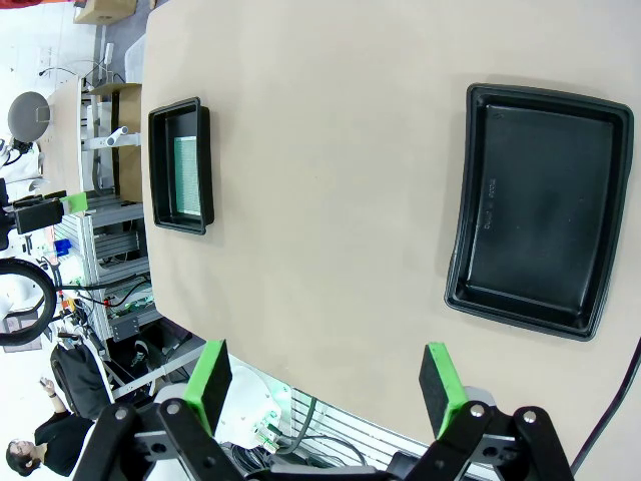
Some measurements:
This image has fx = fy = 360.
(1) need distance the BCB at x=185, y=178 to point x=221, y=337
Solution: Straight line: 10 in.
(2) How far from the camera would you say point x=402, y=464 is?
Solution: About 22 in from the camera.
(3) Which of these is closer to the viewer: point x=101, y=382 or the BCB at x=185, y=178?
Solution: Pretty sure it's the BCB at x=185, y=178.
